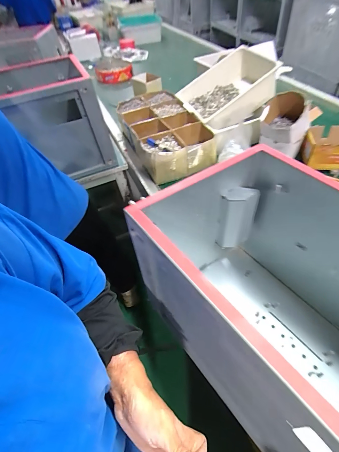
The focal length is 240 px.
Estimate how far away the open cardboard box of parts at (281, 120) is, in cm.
89.2
